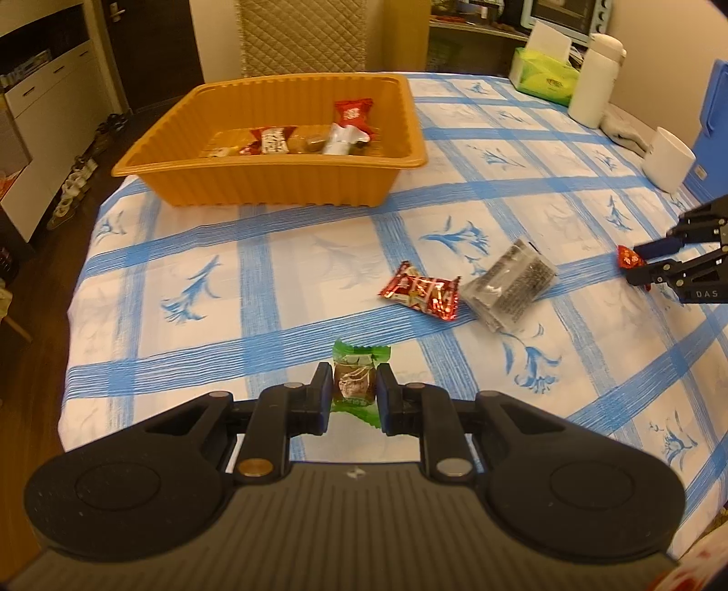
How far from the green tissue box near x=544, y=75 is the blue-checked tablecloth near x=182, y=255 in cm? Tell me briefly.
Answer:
I'd say 66.3 cm.
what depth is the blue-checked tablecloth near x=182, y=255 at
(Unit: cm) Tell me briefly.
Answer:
Maybe 26.2 cm.
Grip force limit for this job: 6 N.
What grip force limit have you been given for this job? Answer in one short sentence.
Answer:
My grip force limit is 6 N.
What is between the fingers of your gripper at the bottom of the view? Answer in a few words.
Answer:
A small green-ended wrapped packet
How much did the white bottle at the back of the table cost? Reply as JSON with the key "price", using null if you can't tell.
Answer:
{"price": null}
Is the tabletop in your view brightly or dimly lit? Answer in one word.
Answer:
Brightly
